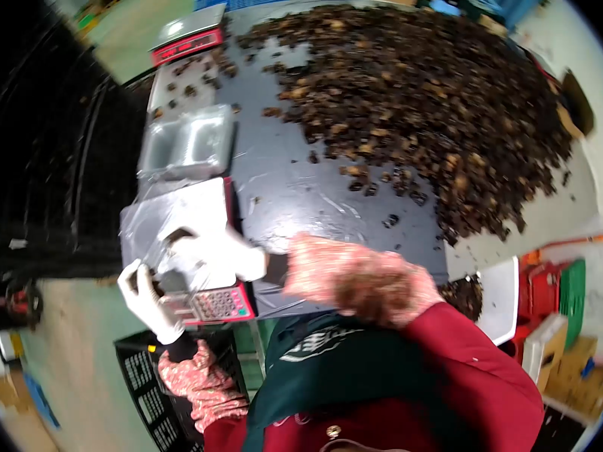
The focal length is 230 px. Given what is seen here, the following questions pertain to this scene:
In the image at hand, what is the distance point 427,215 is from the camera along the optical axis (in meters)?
0.52

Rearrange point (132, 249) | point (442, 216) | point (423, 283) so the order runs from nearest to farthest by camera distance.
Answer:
1. point (423, 283)
2. point (132, 249)
3. point (442, 216)

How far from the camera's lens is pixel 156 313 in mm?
276

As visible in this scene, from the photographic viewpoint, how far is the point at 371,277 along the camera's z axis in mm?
290

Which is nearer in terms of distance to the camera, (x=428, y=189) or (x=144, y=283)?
(x=144, y=283)

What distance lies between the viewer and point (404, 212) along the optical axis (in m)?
0.52

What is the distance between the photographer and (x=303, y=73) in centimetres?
57.3

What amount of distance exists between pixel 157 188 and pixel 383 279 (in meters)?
0.48

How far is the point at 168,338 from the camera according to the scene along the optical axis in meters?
0.28

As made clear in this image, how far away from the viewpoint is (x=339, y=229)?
523 millimetres

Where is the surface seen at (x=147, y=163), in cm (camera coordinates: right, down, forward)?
(-41.9, -17.6, 51.0)

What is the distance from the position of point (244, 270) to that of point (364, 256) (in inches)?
6.43

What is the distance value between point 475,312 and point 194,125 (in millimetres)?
1371

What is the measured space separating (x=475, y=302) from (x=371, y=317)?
3.160ft

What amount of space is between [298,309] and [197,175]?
40.2 cm

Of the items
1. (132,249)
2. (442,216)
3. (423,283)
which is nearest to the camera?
(423,283)

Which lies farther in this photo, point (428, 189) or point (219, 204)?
point (428, 189)

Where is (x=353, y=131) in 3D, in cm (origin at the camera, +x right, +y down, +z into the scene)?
(12.8, -23.7, 53.0)

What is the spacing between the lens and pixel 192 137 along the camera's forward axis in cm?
51.9

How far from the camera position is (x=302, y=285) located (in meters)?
0.29

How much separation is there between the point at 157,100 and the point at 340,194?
713 mm

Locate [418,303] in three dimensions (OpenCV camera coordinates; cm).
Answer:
(14.8, 9.6, 25.2)

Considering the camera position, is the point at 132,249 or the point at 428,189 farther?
the point at 428,189
